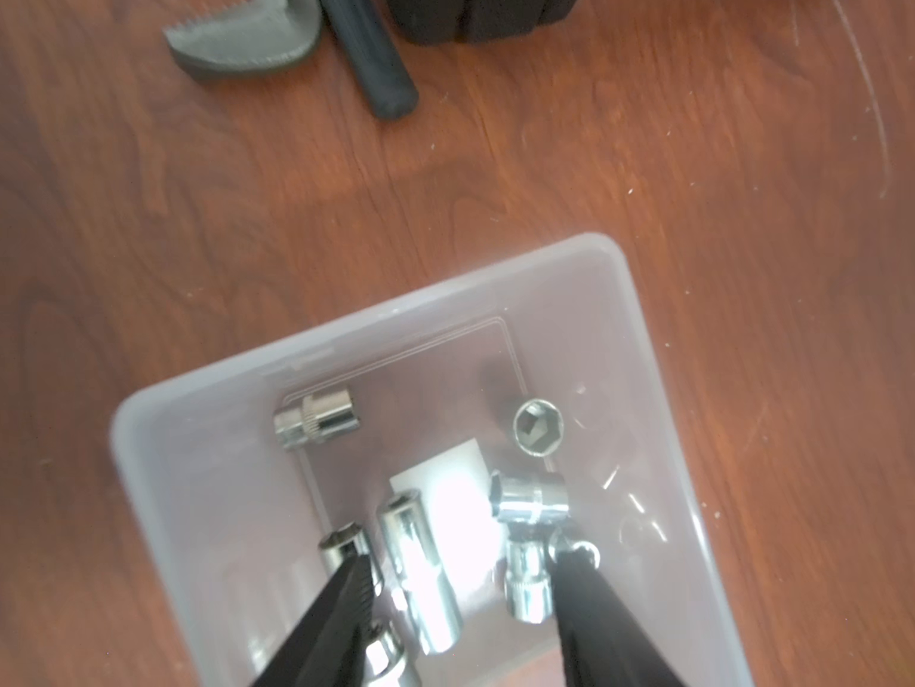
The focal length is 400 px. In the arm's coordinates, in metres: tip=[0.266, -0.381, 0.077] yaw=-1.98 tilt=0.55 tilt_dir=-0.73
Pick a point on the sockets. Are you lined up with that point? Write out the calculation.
Sockets: at (418, 560)
Going straight down, the gripper lands at: (438, 486)
Gap right in the picture ≈ -0.008 m
Gap up in the picture ≈ -0.021 m
Picture right, in the arm's axes = (cos(yaw), sin(yaw)) = (cos(-1.98), sin(-1.98)) = (-0.398, -0.917)
Picture up, in the arm's axes = (-sin(yaw), cos(yaw)) = (0.917, -0.398)
Move = gap right * picture right + gap up * picture up = -0.008 * (-0.398, -0.917) + (-0.021) * (0.917, -0.398) = (-0.016, 0.016) m
Goal = tip + move = (0.266, -0.381) + (-0.016, 0.016) = (0.250, -0.365) m
Distance to move = sqrt((-0.016)^2 + 0.016^2) = 0.023 m
Lined up (within 0.02 m)? 0.023 >= 0.02, so no
